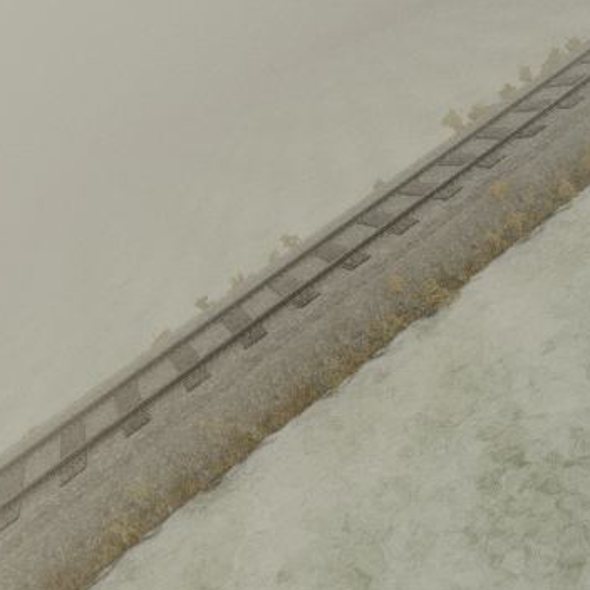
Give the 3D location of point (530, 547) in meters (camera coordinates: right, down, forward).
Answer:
(2.84, 3.02, 6.29)

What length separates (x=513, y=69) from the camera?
21.4 meters

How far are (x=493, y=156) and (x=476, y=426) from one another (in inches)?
290

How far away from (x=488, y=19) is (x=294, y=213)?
21.6 m

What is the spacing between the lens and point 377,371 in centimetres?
1005

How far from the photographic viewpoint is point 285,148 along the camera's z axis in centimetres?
3152

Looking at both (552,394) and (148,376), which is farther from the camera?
(148,376)

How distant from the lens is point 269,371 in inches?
407

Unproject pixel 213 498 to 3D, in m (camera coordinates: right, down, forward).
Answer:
(-1.38, 3.51, 9.41)

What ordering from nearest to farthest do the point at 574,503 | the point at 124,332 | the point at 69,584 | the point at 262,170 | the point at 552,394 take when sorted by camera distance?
1. the point at 574,503
2. the point at 552,394
3. the point at 69,584
4. the point at 124,332
5. the point at 262,170

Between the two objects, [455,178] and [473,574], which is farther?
[455,178]

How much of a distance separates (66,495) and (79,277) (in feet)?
71.9

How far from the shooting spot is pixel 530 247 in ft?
35.1

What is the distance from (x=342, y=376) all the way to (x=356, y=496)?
7.66 ft

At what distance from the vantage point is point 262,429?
31.8 feet

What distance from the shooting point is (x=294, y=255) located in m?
14.3

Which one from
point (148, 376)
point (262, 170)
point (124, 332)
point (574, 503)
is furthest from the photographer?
point (262, 170)

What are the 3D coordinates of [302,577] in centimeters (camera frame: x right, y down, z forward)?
(12, 400, 764)

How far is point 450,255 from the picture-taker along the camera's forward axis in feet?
35.3

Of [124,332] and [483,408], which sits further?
[124,332]

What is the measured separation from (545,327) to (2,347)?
25.0 m
